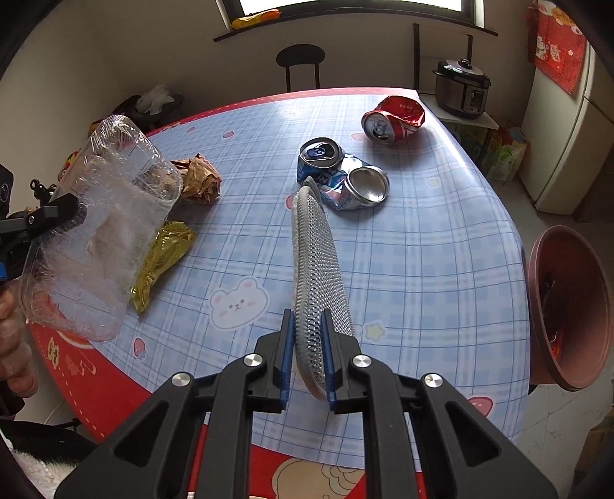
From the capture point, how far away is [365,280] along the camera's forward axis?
8.53 inches

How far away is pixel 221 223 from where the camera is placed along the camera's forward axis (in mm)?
295

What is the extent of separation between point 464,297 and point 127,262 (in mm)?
293

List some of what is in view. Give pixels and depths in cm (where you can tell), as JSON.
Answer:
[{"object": "crushed red can", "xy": [395, 119], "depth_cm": 26.2}, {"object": "blue checked tablecloth", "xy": [422, 269], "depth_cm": 20.6}, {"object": "black stool", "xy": [301, 54], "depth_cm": 79.4}, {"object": "crushed blue can", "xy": [342, 177], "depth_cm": 27.8}, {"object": "rice cooker", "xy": [462, 88], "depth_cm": 66.5}, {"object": "reddish-brown bin", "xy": [568, 307]}]

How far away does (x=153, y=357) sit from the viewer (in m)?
0.217

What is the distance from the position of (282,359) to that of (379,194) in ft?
0.728

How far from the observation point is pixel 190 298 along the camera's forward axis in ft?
0.811

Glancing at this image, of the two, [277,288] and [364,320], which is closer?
[364,320]

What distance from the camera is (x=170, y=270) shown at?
0.275 m

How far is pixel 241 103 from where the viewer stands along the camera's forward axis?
518 millimetres

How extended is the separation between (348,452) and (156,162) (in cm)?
29.4

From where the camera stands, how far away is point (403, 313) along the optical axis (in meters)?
0.192

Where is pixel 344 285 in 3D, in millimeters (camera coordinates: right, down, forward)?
(36, 28, 218)

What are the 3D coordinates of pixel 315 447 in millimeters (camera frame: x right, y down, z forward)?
(8, 160, 149)

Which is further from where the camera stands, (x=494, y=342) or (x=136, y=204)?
(x=136, y=204)

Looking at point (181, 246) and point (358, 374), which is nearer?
point (358, 374)

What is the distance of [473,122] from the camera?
0.780 m

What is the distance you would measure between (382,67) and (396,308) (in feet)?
4.474
